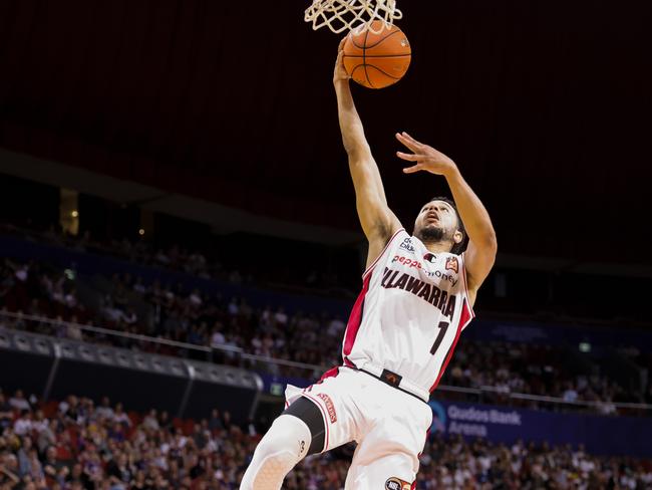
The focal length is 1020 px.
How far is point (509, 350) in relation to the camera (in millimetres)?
34094

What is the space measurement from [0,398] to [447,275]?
15.0 meters

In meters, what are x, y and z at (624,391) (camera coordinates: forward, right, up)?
(32.59, 9.53, -4.66)

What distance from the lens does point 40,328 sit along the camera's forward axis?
23781 mm

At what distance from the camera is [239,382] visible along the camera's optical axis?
25594 mm

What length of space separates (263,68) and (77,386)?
12253 millimetres

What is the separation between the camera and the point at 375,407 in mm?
5820

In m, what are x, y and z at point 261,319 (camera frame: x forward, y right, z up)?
(30.66, -1.94, -2.24)

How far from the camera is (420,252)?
6391mm

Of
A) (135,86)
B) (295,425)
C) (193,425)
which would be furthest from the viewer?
(135,86)

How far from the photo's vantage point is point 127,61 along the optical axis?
96.2 feet

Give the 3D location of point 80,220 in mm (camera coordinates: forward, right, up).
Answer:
(33062, -7944, 796)

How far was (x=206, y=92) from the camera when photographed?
30.9m

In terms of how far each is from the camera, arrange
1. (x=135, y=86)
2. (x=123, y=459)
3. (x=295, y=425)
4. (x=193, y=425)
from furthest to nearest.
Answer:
(x=135, y=86) > (x=193, y=425) > (x=123, y=459) > (x=295, y=425)

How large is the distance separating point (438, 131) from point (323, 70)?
173 inches

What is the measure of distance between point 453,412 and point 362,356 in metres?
23.8

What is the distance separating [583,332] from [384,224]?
3057cm

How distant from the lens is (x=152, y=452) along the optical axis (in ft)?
63.6

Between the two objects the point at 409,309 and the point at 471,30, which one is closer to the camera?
the point at 409,309

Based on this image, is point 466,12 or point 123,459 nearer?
point 123,459

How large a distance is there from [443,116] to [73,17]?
39.1 ft

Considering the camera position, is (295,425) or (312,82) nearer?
(295,425)

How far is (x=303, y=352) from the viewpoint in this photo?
29.0 m
